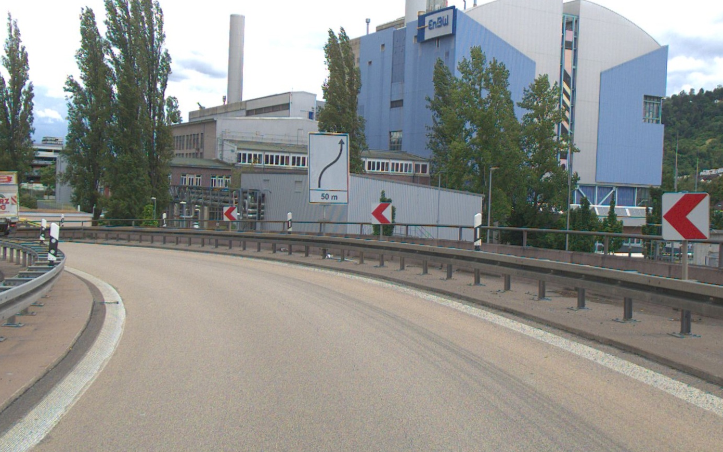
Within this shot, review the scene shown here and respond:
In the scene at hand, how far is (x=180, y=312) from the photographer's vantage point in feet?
45.4

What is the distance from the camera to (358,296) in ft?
49.9

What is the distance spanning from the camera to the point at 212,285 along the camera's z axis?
60.5 ft

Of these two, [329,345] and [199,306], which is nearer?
[329,345]

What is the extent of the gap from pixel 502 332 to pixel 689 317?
2.44 m

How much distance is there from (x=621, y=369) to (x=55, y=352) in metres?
6.13

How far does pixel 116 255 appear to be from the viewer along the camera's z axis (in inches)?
1275

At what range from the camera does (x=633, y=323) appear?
1041cm

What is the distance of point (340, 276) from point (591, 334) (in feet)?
32.8

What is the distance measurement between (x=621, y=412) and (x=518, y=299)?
7.03m

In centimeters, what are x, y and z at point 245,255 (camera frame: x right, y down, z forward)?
(-388, 95, 2819)

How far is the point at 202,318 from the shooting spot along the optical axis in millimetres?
12936

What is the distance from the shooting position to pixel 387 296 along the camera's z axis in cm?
1504

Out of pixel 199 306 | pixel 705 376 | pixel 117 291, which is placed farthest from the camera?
pixel 117 291

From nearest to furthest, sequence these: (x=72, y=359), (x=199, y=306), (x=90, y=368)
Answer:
(x=90, y=368) → (x=72, y=359) → (x=199, y=306)

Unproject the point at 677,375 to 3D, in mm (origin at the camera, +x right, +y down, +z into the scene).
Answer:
(2854, 1288, 7507)

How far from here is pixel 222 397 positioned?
23.9 feet

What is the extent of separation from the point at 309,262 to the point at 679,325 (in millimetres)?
14413

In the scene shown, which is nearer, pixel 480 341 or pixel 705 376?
pixel 705 376

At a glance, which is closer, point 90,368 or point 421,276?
point 90,368

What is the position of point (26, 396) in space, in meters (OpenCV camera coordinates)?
(-2.93, 1.43, 7.50)

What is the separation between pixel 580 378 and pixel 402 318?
475cm

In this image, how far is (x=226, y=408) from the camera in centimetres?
689
